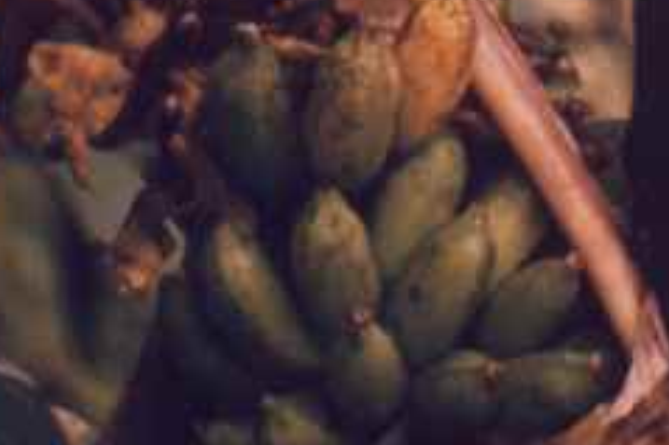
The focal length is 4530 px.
Operator: Determine whether the green banana at (354, 110) is wider than 0.032 meters.
Robot: yes
Operator: Determine whether the green banana bunch at (365, 275) is wider than 0.5 meters.
Robot: no
Operator: Range to the green banana bunch at (365, 275) (m)?
Robot: about 2.14 meters
